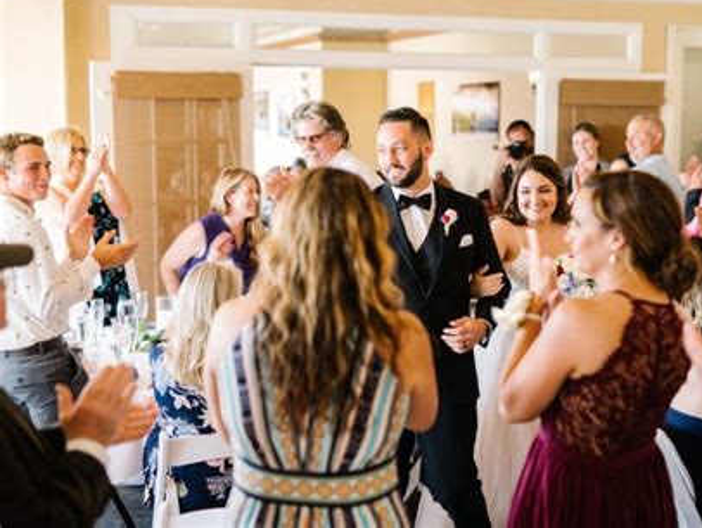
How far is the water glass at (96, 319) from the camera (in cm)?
364.3
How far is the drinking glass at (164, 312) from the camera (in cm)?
405.3
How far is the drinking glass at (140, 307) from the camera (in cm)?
389.6
